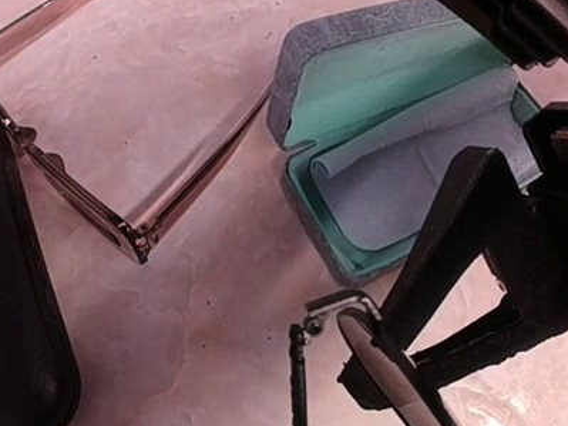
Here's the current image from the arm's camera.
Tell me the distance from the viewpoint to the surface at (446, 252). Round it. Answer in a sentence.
From where the picture was taken, the surface at (446, 252) is about 5 inches away.
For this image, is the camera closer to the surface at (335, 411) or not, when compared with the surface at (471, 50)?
Yes
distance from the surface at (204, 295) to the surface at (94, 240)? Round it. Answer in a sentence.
The vector from the surface at (204, 295) to the surface at (94, 240) has a length of 2 inches.
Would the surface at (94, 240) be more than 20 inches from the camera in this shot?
No
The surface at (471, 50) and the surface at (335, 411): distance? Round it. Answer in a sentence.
Measured point to point, the surface at (471, 50) and the surface at (335, 411) are 7 inches apart.
